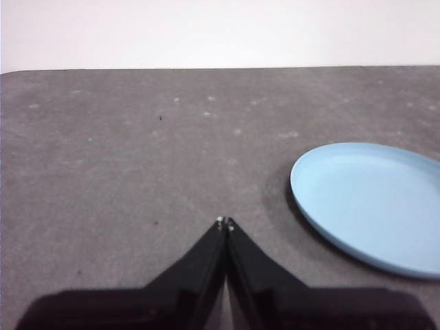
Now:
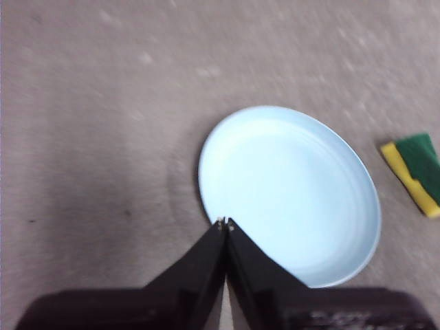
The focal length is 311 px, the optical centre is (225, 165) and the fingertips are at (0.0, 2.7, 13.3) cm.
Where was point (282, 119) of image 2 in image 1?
[362, 153]
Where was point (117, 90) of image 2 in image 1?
[217, 149]
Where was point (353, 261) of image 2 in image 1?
out of view
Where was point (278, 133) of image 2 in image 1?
[362, 165]
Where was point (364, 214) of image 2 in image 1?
out of view
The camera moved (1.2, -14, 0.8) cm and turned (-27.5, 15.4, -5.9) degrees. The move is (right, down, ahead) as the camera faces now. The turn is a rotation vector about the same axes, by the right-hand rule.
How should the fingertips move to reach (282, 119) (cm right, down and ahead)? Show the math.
Match in image 1: (362, 153)
Lens distortion: small
Without the rotation = (362, 153) rotated by (27.5, -15.4, 5.9) degrees = (289, 7)
Disparity in y = 7 − 119 = -112 px
Pixels from centre = 7 − 165 = -158 px
Depth = (focal length × move down − pixels from centre × move ahead) / disparity = (311 × (-14) − (-158) × 0.8) / (-112) = (-4354 − (-126.4)) / (-112) = -4227.6 / (-112) = 37.7 cm
Right of the camera = (x − centre x) × depth / focal length = (282 − 225) × 37.7 / 311 = 6.9 cm
Down from the camera = (y − centre y) × depth / focal length = (119 − 165) × 37.7 / 311 = -5.6 cm
From the fingertips = (right, down, depth) − fingertips = (6.9, -5.6, 37.7) − (0.0, 2.7, 13.3) = (6.9, -8.3, 24.4) cm
Between the fingers? no
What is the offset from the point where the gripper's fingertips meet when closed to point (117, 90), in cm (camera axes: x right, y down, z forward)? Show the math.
Match in image 1: (217, 149)
Lens distortion: small
Without the rotation = (217, 149) rotated by (27.5, -15.4, 5.9) degrees = (132, -30)
Disparity in y = -30 − 90 = -120 px
Pixels from centre = -30 − 165 = -195 px
Depth = (focal length × move down − pixels from centre × move ahead) / disparity = (311 × (-14) − (-195) × 0.8) / (-120) = (-4354 − (-156)) / (-120) = -4198 / (-120) = 35.0 cm
Right of the camera = (x − centre x) × depth / focal length = (117 − 225) × 35.0 / 311 = -12.2 cm
Down from the camera = (y − centre y) × depth / focal length = (90 − 165) × 35.0 / 311 = -8.4 cm
From the fingertips = (right, down, depth) − fingertips = (-12.2, -8.4, 35.0) − (0.0, 2.7, 13.3) = (-12.2, -11.1, 21.7) cm
Between the fingers? no
